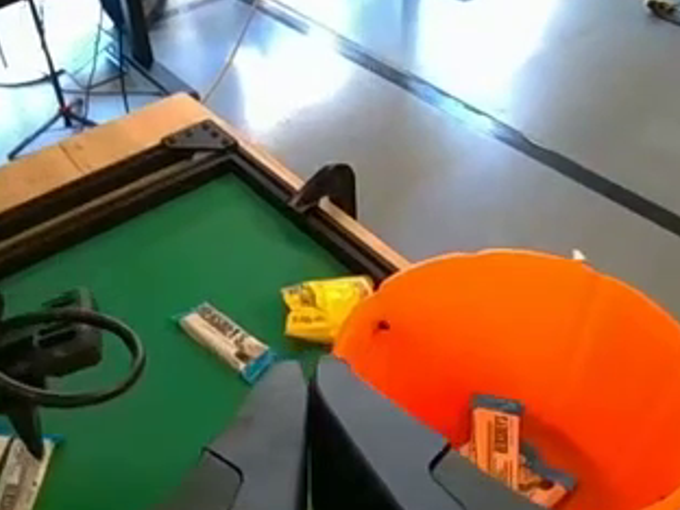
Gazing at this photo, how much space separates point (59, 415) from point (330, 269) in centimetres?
24.8

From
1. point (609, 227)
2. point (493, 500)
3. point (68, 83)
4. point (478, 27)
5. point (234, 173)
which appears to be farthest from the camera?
point (478, 27)

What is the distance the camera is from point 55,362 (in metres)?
0.36

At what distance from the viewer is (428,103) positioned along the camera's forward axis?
2.54 metres

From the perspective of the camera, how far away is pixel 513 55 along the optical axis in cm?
279.7

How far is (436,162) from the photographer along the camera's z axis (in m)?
2.27

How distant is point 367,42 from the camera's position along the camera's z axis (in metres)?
2.93

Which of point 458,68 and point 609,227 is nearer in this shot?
point 609,227

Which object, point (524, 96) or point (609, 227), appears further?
point (524, 96)

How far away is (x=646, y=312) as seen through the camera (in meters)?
0.39

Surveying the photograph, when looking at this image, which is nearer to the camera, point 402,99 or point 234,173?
point 234,173

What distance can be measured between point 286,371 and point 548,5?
331.4cm

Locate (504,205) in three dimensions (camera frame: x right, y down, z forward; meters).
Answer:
(0.458, -0.139, 2.091)

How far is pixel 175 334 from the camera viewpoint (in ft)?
1.81

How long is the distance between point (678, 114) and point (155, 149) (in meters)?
2.16

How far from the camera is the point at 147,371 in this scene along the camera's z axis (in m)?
0.52

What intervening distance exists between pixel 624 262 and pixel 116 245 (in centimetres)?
156.7

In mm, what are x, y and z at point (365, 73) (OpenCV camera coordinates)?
(85, -690, 2724)

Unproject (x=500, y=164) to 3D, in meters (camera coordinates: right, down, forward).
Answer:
(0.480, -0.276, 2.251)

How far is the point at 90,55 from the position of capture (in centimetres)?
284.2

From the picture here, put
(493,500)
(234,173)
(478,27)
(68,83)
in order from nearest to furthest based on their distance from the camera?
(493,500) < (234,173) < (68,83) < (478,27)

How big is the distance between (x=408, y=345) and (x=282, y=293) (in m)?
0.17

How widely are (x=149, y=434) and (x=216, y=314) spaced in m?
0.12
